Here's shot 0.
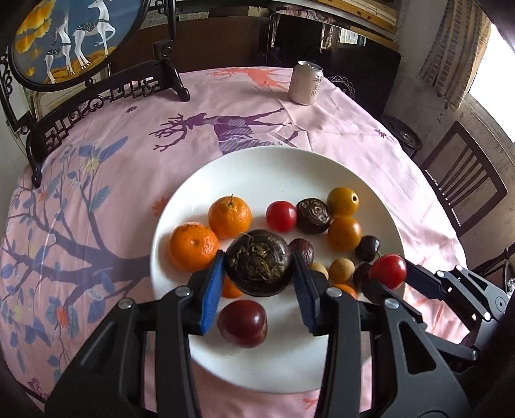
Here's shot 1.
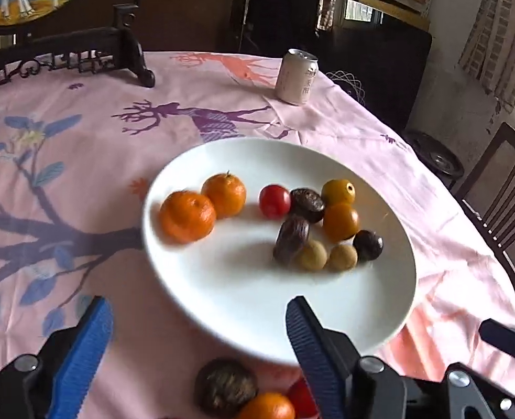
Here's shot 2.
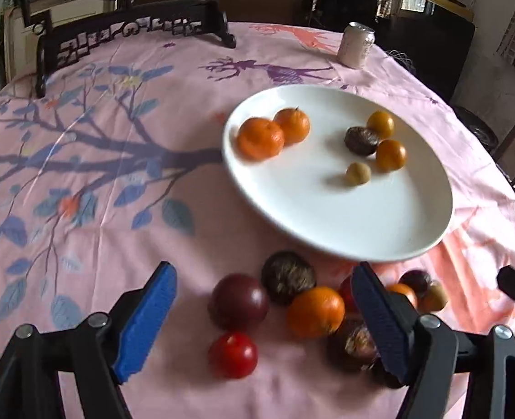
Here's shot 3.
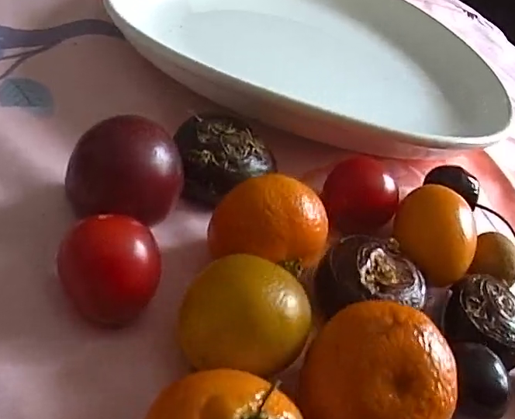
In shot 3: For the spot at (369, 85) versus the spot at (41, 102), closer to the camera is the spot at (41, 102).
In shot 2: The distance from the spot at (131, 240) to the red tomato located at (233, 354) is 126 mm.
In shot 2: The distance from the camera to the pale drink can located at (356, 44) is 456 mm.
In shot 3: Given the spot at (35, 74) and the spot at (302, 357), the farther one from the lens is the spot at (35, 74).
